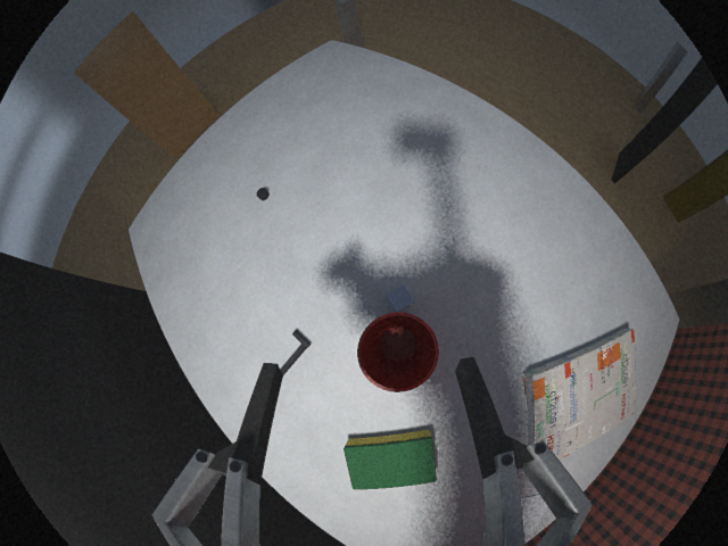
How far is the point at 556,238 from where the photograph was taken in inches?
11.41

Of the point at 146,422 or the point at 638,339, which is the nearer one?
the point at 638,339

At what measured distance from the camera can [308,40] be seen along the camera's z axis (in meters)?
1.577

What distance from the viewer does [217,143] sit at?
0.425 meters

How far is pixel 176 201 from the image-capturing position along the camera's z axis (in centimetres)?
40.9

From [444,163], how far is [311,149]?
217mm

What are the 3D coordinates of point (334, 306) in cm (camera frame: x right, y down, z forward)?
(-3.7, 4.3, 31.7)

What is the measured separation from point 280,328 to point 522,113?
68.13 inches

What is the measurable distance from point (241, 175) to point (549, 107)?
6.253 ft

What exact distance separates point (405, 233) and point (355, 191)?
3.80 inches

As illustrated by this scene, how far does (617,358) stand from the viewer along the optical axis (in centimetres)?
21.3

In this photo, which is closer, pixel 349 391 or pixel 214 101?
pixel 349 391

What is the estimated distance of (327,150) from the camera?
0.371 meters

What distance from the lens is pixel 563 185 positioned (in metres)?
0.303

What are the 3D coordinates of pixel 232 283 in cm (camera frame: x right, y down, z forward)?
(-20.1, 1.7, 34.6)

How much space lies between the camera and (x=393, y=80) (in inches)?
15.44

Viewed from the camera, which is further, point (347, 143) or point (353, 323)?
point (347, 143)
